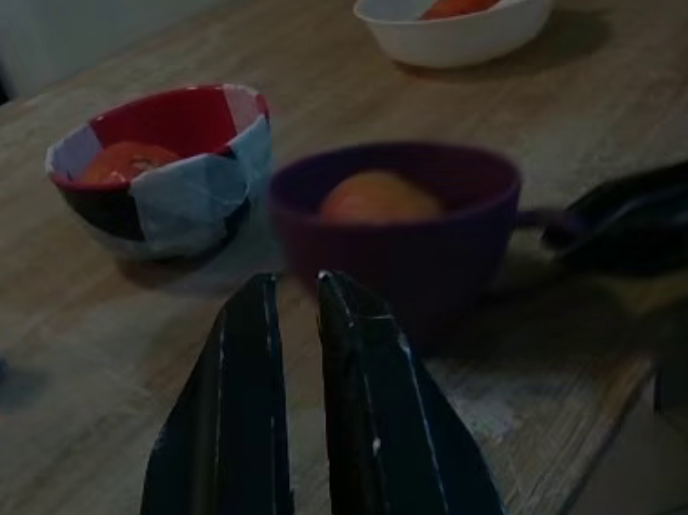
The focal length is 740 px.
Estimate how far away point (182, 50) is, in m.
0.818
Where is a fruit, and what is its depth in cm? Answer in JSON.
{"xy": [374, 197], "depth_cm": 30.4}
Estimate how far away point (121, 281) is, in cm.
41.1
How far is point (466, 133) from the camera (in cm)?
46.9
